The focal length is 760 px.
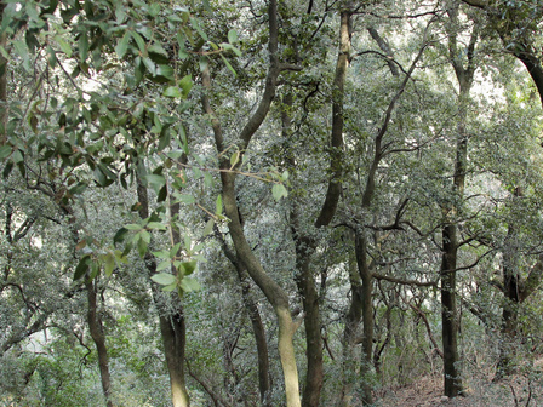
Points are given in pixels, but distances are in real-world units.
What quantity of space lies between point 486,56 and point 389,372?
32.5 ft

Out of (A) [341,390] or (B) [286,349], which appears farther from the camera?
(A) [341,390]

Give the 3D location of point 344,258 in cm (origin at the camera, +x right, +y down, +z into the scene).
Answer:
(137, 103, 1397)

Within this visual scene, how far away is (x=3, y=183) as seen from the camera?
13031 millimetres

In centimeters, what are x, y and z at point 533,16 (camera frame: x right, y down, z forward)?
(265, -189, 767)

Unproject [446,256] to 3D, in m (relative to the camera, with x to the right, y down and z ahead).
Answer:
(3.45, 1.04, 14.74)

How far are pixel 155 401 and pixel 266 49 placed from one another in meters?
9.23

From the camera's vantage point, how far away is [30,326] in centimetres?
1605

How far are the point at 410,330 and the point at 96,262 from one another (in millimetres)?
17692

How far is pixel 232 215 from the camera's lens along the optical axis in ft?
26.7

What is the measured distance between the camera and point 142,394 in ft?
56.3

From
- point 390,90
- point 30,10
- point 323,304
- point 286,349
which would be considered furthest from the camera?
point 323,304

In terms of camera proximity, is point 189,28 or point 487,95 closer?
point 189,28

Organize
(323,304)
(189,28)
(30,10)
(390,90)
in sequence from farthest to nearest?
1. (323,304)
2. (390,90)
3. (189,28)
4. (30,10)

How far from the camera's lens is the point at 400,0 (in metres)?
13.4

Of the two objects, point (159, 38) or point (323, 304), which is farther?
point (323, 304)

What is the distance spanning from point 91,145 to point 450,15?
10.8 meters

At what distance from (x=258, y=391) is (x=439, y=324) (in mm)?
7651

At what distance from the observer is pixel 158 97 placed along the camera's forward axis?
2.77 meters

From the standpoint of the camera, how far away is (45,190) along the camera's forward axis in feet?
32.7

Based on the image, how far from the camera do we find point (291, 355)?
810 centimetres

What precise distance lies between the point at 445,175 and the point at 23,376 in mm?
11582

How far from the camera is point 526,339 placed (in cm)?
1105
